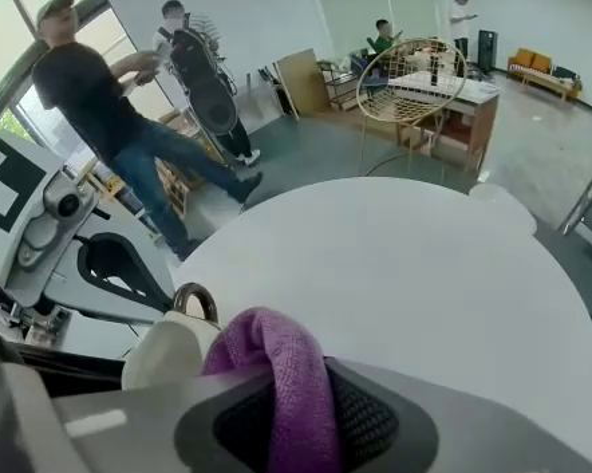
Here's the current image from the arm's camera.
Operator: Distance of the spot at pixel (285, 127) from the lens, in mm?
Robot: 2289
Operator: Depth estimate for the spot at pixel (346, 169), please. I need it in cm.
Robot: 139.4
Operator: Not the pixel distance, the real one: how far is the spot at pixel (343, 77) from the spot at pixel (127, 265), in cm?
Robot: 344.7
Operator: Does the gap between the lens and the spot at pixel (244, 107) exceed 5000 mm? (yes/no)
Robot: no
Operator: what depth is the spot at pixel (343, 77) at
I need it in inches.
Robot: 100.1
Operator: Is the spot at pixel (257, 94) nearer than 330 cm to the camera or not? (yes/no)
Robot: yes
